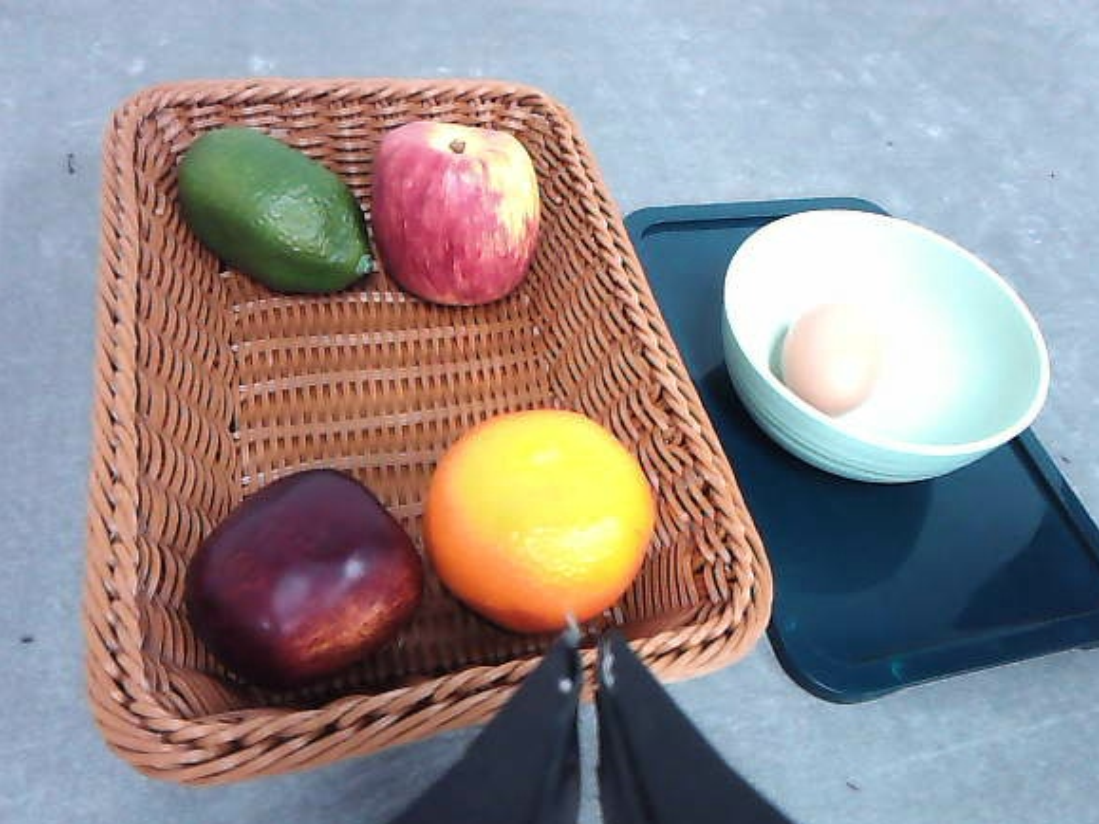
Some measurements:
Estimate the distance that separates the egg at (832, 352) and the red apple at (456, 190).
Around 177 mm, point to point.
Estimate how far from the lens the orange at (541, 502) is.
I'd say 266 mm.
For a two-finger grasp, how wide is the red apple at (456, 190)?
About 67 mm, judging by the image.
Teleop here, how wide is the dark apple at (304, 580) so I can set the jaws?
My estimate is 62 mm.
